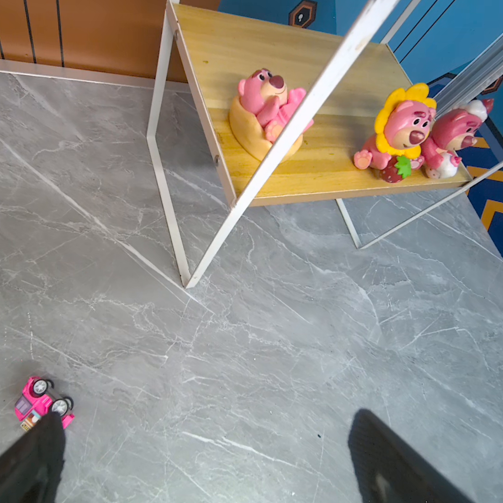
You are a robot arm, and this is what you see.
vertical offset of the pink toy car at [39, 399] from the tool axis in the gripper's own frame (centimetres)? 11.8 cm down
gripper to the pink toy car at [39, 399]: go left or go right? left
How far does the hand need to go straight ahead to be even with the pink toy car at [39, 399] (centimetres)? about 10.8 cm
